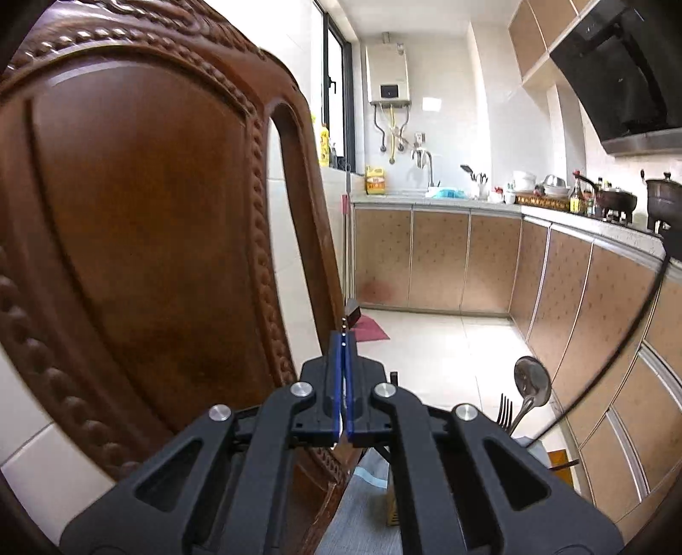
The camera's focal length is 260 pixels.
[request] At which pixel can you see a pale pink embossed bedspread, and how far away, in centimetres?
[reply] no pale pink embossed bedspread visible
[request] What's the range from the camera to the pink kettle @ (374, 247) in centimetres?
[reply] no pink kettle visible
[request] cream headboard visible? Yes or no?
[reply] no
